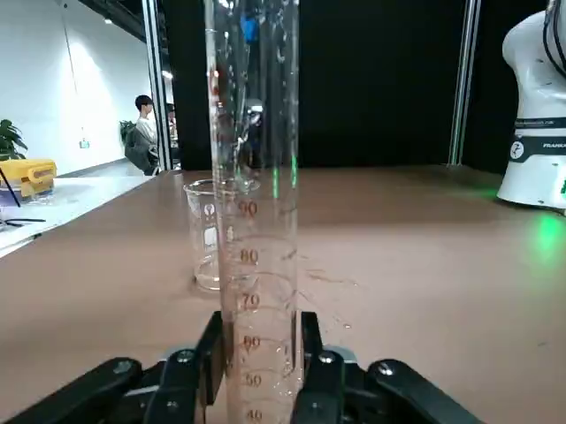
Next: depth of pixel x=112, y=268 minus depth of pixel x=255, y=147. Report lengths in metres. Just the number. 0.370
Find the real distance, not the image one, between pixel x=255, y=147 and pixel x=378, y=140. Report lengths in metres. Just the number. 1.344
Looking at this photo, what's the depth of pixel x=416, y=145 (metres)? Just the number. 1.367
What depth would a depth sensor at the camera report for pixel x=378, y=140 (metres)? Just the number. 1.354
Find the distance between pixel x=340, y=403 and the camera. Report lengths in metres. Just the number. 0.080
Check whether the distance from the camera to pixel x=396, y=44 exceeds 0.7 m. Yes.
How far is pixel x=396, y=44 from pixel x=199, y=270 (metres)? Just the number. 1.216
